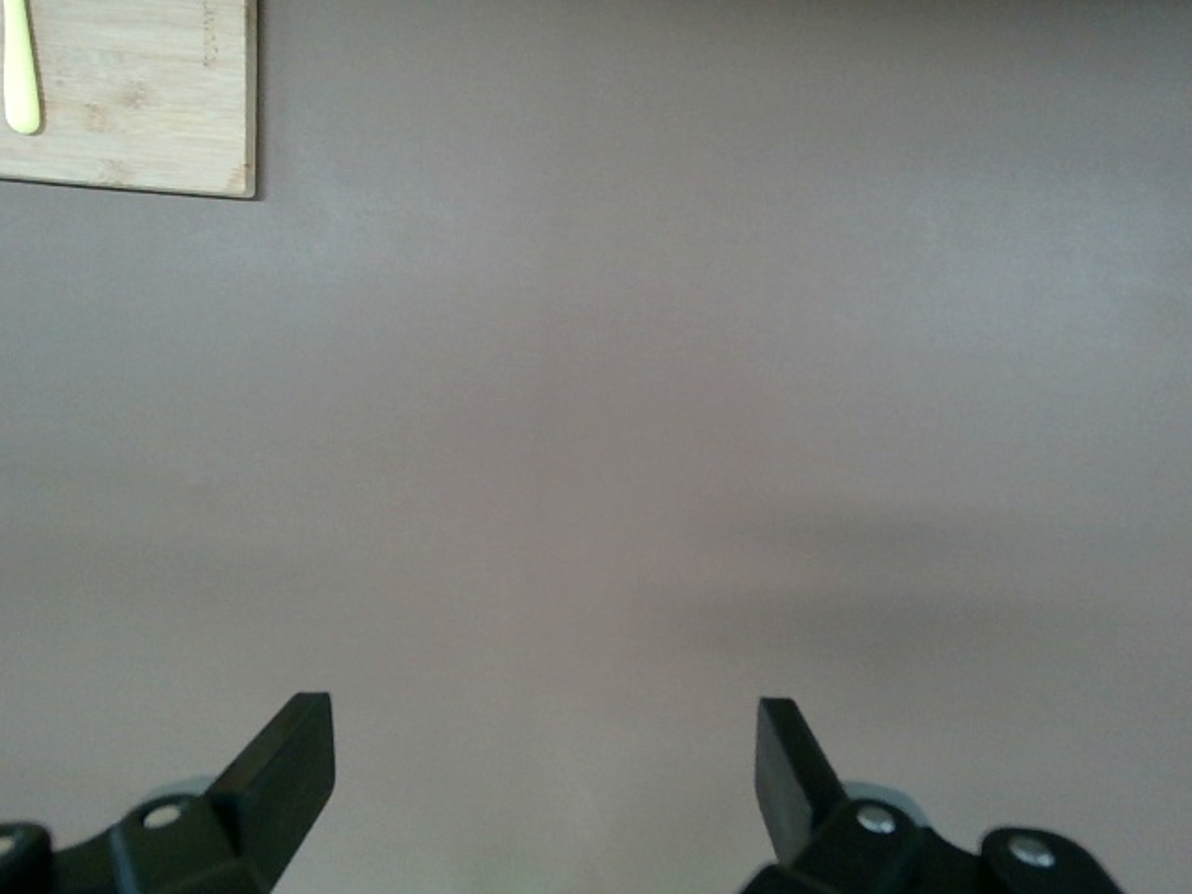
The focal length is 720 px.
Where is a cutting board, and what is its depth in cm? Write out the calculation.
Position in the image: (146, 79)
Edge pixels: (44, 96), (254, 98)
Size in pixels = sqrt((254 - 44)**2 + (98 - 96)**2) = 210 px
Actual size ~ 15.3 cm
Depth = focal length * actual size / size in pixels = 720 * 15.3 / 210 = 52.5 cm
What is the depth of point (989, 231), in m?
0.556
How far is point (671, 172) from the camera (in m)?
0.548
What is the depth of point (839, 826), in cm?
10.4
